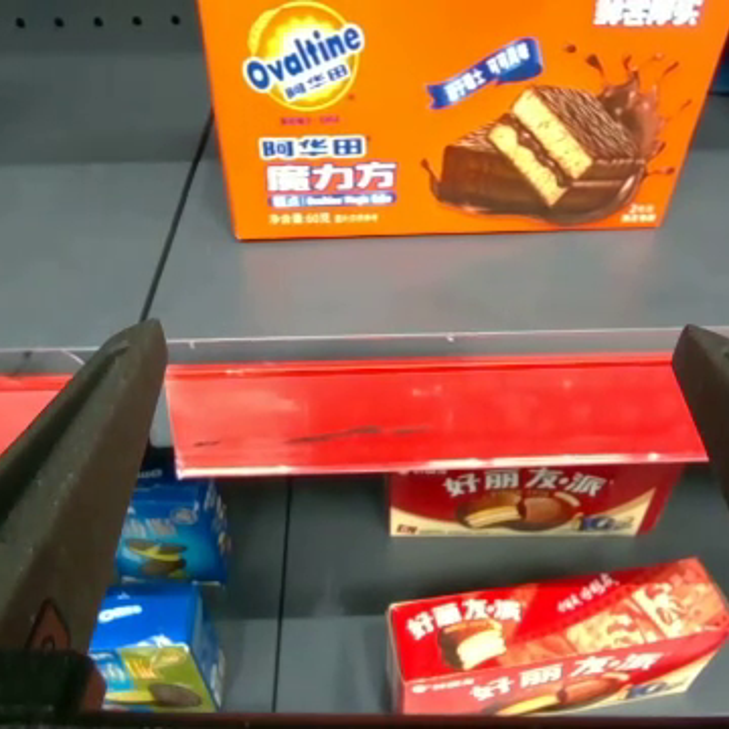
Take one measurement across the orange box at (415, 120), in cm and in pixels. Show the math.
Physical size ≈ 16.8 cm
Edge pixels: (215, 120), (697, 120)
Apparent size = 697 - 215 = 482 px
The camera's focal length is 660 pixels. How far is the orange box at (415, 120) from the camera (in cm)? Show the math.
Depth = focal length × physical size / apparent size = 660 × 16.8 / 482 = 23.0 cm
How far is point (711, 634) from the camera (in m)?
0.451
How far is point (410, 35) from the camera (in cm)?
20.7
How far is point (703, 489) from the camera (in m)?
0.647
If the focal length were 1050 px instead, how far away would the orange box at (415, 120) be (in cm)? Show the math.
Depth = focal length × physical size / apparent size = 1050 × 16.8 / 482 = 36.6 cm
